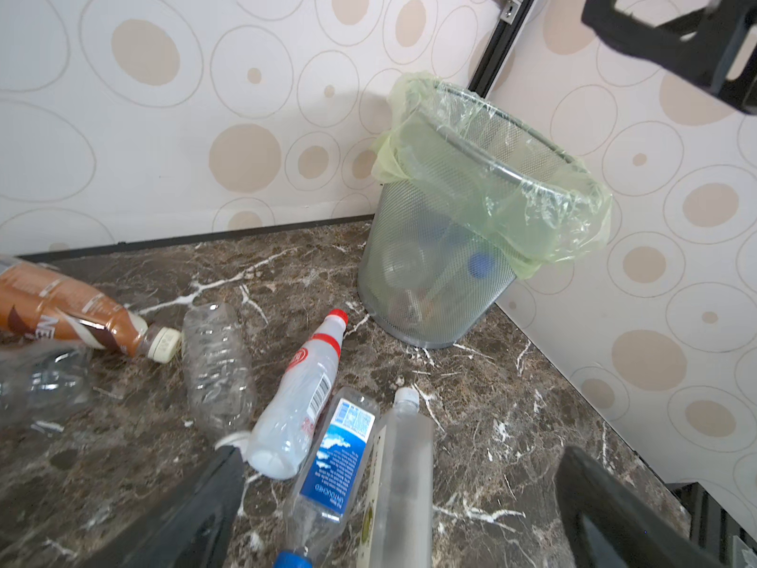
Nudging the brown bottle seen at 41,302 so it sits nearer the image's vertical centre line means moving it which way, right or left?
right
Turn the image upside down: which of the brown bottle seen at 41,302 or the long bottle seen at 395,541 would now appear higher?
the long bottle
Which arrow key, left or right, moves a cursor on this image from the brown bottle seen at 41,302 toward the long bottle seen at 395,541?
right
